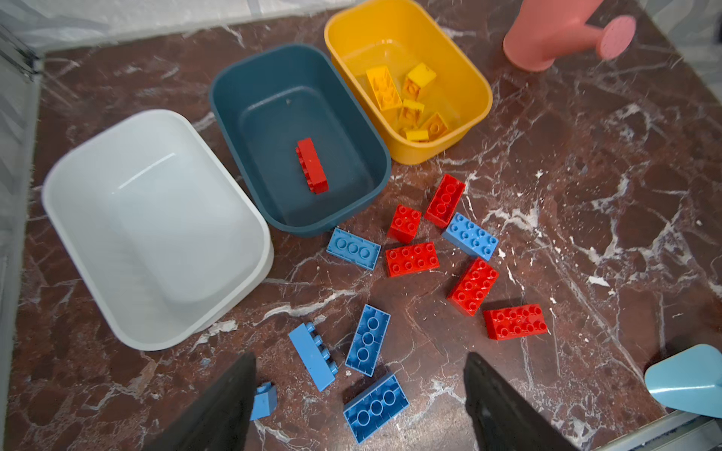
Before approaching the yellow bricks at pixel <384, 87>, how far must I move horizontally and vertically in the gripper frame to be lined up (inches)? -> 1.6 to the right, 3.5 up
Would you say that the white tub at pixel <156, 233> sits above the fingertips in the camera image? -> Yes
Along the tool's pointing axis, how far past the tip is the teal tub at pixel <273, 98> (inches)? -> 14.6
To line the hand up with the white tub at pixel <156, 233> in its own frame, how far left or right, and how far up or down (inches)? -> 10.1 to the left, 2.6 down
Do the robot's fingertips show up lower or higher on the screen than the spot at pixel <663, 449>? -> Higher
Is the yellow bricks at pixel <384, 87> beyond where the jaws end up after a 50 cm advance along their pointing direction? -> No
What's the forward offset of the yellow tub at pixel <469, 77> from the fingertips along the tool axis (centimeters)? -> 35.0
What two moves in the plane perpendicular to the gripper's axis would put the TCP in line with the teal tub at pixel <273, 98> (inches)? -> 5.0 to the left, 3.0 up
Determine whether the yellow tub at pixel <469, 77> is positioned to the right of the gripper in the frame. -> Yes
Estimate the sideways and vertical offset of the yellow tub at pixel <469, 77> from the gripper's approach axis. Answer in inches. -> 6.4 to the right, 4.0 up
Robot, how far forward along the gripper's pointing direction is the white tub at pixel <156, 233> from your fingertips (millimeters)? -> 226
